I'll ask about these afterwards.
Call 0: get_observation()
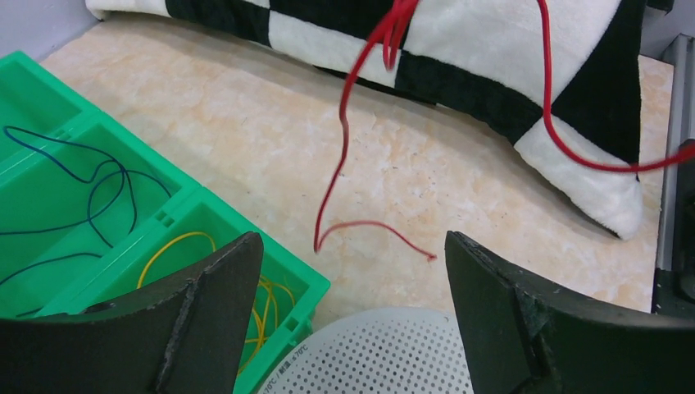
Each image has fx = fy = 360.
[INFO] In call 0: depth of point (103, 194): 321 mm
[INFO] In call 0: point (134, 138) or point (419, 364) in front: point (419, 364)
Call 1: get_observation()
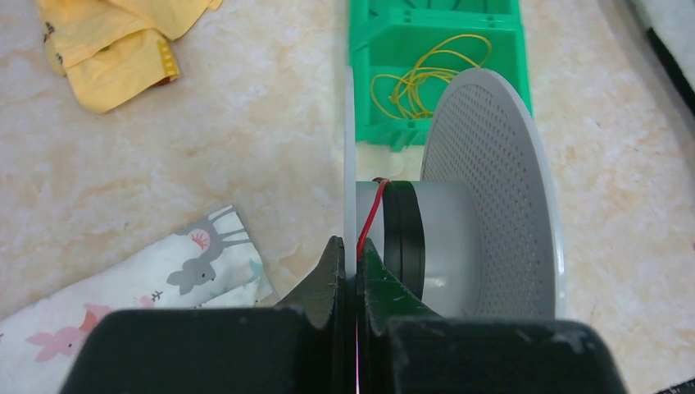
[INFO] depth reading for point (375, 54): 403 mm
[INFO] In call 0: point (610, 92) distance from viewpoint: 287 mm
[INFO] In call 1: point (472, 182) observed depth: 172 mm
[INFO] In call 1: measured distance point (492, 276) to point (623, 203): 383 mm
